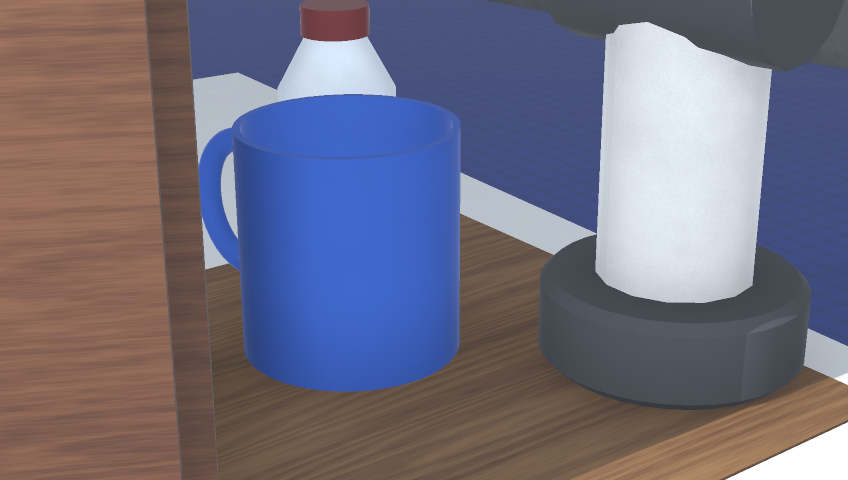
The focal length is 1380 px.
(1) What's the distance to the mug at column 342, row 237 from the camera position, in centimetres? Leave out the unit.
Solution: 49.8
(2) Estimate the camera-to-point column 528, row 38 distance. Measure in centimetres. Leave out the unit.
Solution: 382.6
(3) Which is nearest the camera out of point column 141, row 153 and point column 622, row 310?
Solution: point column 141, row 153
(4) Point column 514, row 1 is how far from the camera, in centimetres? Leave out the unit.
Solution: 423.6
